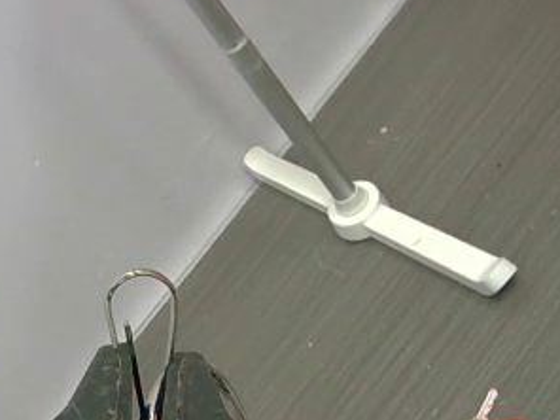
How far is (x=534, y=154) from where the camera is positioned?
2.423 ft

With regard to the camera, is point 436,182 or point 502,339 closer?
point 502,339

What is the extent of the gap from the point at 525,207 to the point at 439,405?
0.199 meters

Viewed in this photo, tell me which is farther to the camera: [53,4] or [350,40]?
[350,40]

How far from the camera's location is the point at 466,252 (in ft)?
2.242

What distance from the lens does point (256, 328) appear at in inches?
30.97

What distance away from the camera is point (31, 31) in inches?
27.91

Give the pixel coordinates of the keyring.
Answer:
(144, 273)

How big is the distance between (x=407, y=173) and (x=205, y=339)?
278 mm

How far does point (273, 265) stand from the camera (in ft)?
2.711

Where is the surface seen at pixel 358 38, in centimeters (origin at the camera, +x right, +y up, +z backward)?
(9.2, 20.8, -95.8)

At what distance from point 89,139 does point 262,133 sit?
22.8 cm

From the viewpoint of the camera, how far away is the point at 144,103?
0.812m

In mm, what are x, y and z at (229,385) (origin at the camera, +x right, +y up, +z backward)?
(-52, -182, -762)

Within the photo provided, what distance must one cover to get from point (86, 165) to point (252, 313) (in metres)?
0.241

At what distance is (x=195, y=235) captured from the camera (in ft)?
2.963

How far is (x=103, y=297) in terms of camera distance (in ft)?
2.804

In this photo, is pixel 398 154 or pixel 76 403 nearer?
pixel 76 403
